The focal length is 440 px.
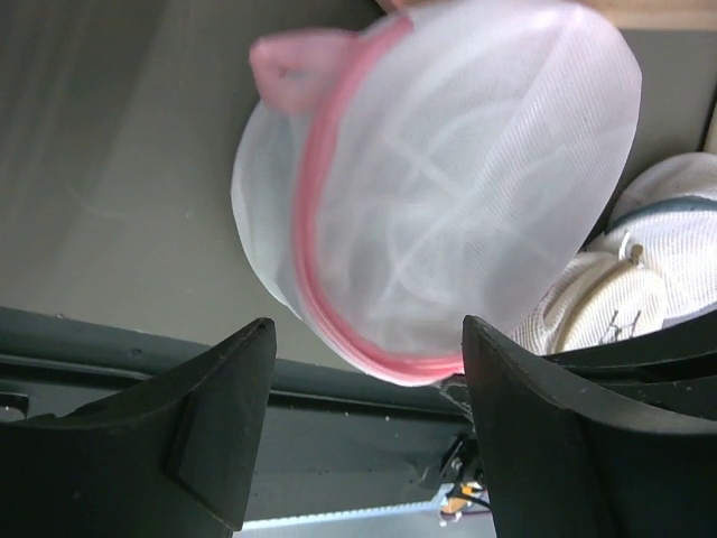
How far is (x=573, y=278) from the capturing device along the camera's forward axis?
40.3 cm

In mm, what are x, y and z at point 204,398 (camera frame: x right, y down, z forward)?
(-32, 26, 87)

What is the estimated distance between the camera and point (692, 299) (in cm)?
45.1

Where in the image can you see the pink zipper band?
[300,224]

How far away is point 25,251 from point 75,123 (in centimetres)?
6.6

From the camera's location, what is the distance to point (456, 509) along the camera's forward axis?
57.5 cm

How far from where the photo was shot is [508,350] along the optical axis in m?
0.108

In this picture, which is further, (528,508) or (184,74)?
(184,74)

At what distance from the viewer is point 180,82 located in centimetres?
20.7

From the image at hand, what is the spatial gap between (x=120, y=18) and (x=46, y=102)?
4.8cm

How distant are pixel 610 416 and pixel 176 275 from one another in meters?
0.234

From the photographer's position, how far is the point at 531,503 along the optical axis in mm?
85

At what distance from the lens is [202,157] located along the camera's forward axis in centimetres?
22.7

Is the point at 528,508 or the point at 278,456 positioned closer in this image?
the point at 528,508

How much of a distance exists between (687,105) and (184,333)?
51.7cm

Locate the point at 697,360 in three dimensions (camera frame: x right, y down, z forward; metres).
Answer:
(0.114, 0.031, 0.148)

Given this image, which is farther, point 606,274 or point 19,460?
point 606,274

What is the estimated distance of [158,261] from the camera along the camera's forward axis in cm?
24.0
